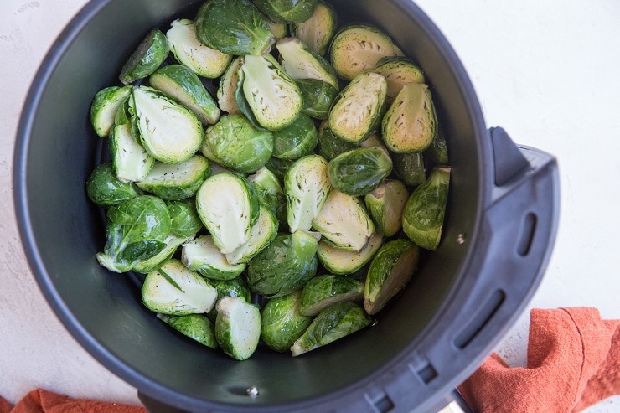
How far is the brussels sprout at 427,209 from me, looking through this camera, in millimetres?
399 millimeters
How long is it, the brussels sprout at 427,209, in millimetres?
40 millimeters
